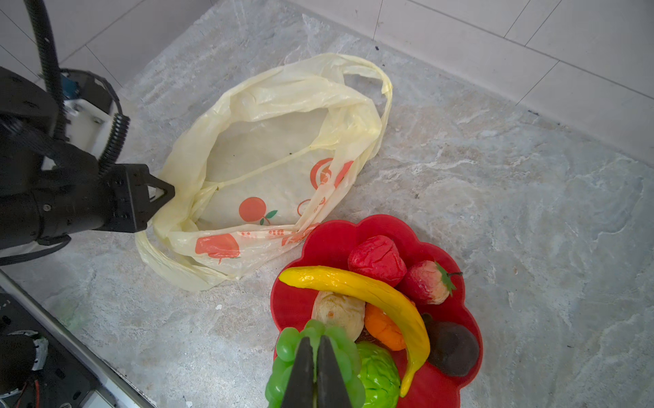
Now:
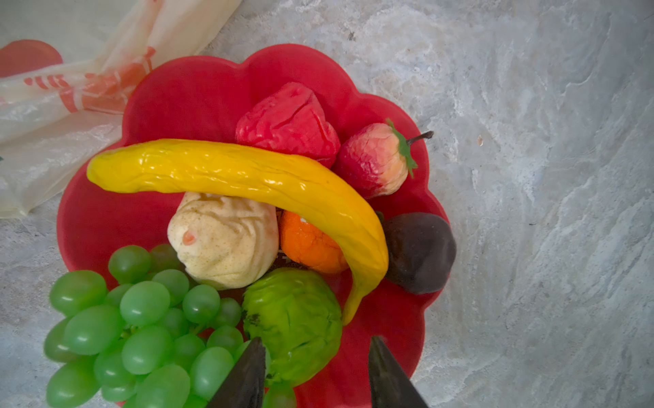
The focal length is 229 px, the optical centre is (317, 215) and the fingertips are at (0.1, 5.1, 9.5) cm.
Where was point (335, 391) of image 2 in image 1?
out of view
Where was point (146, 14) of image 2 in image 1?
[318, 208]
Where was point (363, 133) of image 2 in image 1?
[420, 266]
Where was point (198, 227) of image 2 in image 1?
[334, 310]
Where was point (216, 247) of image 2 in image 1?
[340, 322]
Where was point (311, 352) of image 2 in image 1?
[377, 397]
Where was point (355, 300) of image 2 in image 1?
[410, 375]
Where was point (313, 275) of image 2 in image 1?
[384, 350]
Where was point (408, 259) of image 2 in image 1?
[440, 352]
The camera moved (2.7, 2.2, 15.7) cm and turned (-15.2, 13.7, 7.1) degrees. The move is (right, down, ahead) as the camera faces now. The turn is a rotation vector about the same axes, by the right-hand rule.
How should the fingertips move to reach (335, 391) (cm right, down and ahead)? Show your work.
Same point in image 1: out of view, so can't triangulate
Depth: about 16.0 cm
Right of the camera: about 1.3 cm
Down from the camera: about 11.4 cm
Offset = (right, down, depth) - fingertips = (1.3, 11.4, 16.0) - (0.1, 5.1, 9.5) = (1.2, 6.3, 6.5) cm
Between the fingers? no
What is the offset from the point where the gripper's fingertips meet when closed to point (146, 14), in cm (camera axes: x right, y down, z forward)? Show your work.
Same point in image 1: (318, 208)
Lens distortion: small, but non-square pixels can throw off triangulation
Depth: about 13.6 cm
Right of the camera: about -10.1 cm
Down from the camera: about -11.2 cm
Offset = (right, down, depth) - fingertips = (-10.1, -11.2, 13.6) - (0.1, 5.1, 9.5) = (-10.2, -16.3, 4.1) cm
Between the fingers? no
